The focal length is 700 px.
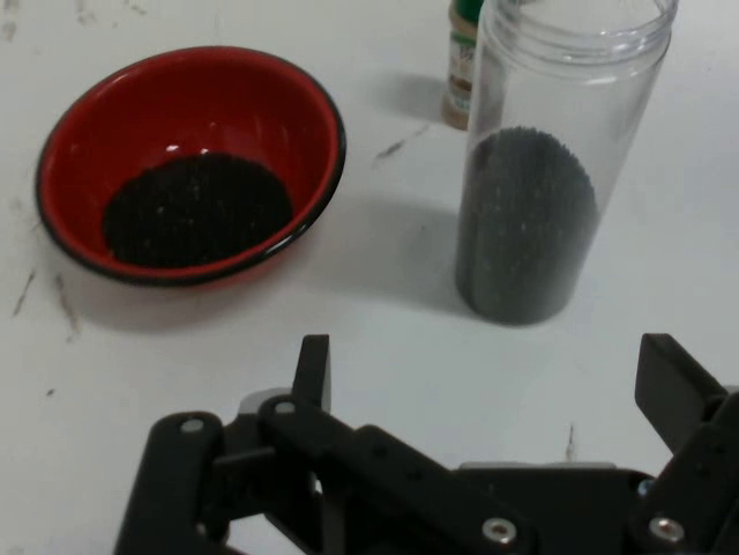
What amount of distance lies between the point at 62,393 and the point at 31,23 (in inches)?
11.92

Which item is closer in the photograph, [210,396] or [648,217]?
[210,396]

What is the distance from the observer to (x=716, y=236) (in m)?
0.39

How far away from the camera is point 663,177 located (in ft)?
1.34

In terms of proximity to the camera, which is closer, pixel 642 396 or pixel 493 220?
pixel 642 396

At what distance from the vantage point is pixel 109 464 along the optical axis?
0.33 m

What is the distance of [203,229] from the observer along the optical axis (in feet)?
1.25

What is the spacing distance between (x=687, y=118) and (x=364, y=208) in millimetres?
208

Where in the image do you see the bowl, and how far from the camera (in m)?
(191, 163), 0.411 m

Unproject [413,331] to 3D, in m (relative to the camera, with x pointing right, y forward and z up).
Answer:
(0.023, 0.362, -0.029)

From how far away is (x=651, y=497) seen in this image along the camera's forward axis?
0.10 metres

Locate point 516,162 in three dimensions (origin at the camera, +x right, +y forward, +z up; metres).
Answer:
(0.056, 0.266, 0.043)

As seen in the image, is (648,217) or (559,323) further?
(648,217)

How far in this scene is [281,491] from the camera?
135mm

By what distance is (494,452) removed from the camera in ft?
1.07

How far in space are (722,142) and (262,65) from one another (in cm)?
27.4

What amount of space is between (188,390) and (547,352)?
18.1 centimetres

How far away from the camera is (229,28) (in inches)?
19.59
